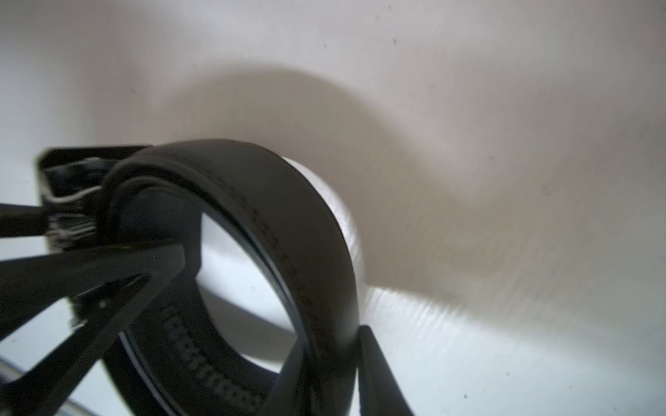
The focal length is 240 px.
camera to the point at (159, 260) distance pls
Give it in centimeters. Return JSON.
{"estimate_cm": 10.7}
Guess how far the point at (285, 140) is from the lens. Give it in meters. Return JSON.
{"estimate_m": 0.104}
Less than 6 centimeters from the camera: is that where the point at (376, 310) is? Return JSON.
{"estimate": false}
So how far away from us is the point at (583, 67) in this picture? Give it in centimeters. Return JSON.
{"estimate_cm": 7.9}
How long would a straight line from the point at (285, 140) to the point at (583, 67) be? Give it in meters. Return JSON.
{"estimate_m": 0.106}
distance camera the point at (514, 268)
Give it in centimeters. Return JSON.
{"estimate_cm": 10.3}
